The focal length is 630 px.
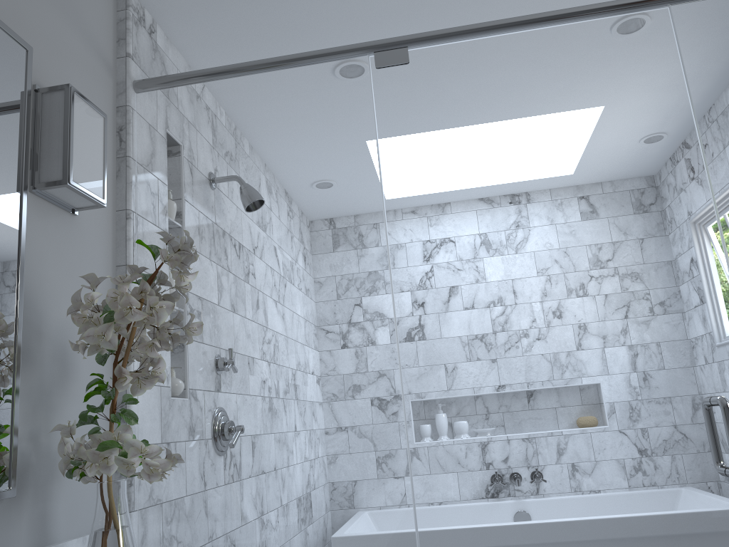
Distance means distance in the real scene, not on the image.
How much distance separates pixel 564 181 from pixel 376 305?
2.34 meters

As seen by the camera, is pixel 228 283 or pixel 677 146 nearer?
pixel 228 283

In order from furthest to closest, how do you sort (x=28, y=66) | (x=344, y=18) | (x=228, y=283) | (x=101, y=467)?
(x=228, y=283) > (x=344, y=18) > (x=28, y=66) > (x=101, y=467)

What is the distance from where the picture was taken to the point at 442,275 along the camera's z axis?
21.1 feet

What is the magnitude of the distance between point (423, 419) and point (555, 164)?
2956 mm

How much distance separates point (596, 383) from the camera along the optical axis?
5.50 metres

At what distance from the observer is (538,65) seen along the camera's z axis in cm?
586

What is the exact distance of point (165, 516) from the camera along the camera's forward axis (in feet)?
13.5

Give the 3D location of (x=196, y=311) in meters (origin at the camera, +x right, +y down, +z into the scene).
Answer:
(-1.37, 0.31, 5.16)

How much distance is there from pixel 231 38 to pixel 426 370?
421cm

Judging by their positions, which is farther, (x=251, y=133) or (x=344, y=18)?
(x=251, y=133)

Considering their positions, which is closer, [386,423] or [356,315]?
[386,423]

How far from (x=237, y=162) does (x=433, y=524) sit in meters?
3.82

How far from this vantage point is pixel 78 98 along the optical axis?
1496 mm

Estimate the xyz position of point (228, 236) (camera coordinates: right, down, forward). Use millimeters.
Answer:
(-1246, -342, 5771)

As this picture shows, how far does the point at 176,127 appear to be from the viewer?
19.6 feet

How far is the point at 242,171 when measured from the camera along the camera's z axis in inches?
247

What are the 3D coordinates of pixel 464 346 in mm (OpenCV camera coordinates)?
(944, 689, 5960)

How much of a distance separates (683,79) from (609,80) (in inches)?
25.7

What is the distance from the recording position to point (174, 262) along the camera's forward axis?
124 centimetres

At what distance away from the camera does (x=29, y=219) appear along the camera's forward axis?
1.40 metres

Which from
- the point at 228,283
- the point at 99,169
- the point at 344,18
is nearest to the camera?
the point at 99,169

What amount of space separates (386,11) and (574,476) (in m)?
4.21
